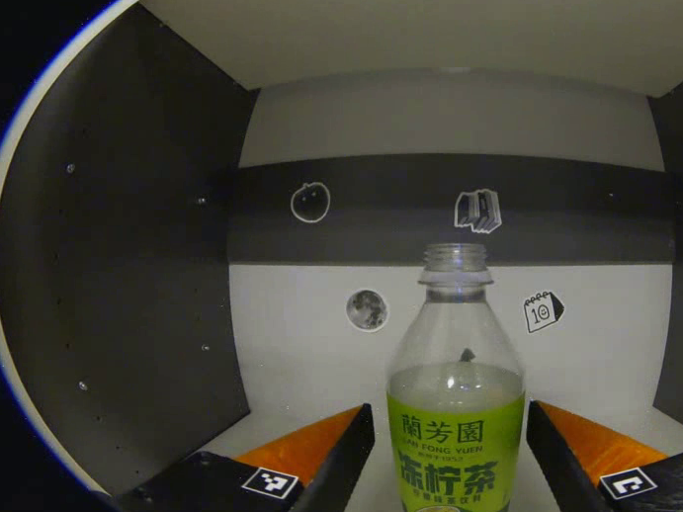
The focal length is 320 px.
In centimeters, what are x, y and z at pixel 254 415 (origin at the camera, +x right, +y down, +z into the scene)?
(-12.5, 21.2, 33.6)

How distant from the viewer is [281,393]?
12.78 inches

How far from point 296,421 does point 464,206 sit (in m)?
0.32

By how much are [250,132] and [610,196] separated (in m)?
0.41

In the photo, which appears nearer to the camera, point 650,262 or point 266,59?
point 650,262

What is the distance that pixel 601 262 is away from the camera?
0.746ft

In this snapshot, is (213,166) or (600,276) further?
(213,166)

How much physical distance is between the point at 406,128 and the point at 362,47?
11.3 cm

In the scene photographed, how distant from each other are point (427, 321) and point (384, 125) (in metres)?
0.26

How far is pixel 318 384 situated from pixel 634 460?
0.971 ft

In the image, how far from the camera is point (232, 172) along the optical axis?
13.45 inches

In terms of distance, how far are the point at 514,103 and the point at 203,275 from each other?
1.233 feet

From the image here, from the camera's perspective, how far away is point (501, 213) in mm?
260

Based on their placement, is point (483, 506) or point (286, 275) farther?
point (286, 275)

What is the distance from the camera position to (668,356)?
18.5cm

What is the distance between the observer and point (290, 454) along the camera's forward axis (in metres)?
0.10

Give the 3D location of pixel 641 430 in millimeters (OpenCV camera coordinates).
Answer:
(295, 220, 169)

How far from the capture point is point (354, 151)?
1.003ft

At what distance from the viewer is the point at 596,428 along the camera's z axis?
78mm

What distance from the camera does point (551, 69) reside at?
225 mm

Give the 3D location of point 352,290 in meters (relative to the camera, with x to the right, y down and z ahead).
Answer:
(0.010, 0.036, 0.300)
